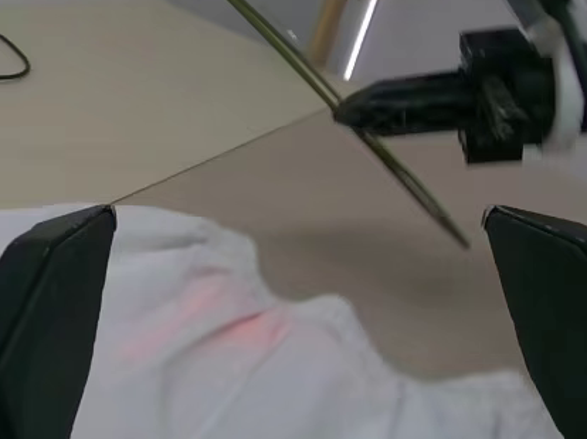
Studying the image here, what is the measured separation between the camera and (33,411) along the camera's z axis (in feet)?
0.216

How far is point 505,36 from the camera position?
28.0cm

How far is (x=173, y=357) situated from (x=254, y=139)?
307 millimetres

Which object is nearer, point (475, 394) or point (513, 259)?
point (513, 259)

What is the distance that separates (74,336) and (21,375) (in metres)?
0.017

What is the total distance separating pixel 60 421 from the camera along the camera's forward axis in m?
0.075

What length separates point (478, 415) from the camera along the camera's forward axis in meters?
0.283

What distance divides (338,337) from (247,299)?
5.5 cm

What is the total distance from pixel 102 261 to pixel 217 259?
0.801ft

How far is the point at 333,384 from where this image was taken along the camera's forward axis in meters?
0.253

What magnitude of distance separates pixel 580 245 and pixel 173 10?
2.795 ft

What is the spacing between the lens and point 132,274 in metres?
0.299

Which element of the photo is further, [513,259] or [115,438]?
[115,438]

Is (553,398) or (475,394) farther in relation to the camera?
(475,394)

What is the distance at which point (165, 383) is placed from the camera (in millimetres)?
238

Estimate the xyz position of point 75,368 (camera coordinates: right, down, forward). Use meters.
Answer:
(-0.032, 0.022, 0.081)

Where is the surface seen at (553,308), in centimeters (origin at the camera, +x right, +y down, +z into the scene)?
(3.9, 1.3, 8.8)

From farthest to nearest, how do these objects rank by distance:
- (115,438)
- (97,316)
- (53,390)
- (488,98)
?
1. (488,98)
2. (115,438)
3. (97,316)
4. (53,390)

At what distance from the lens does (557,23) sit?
253mm

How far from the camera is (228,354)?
0.260 metres

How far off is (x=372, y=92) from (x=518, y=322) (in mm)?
219

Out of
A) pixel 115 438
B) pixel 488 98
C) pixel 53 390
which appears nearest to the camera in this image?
pixel 53 390

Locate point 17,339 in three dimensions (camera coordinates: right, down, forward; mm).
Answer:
(-32, 14, 62)
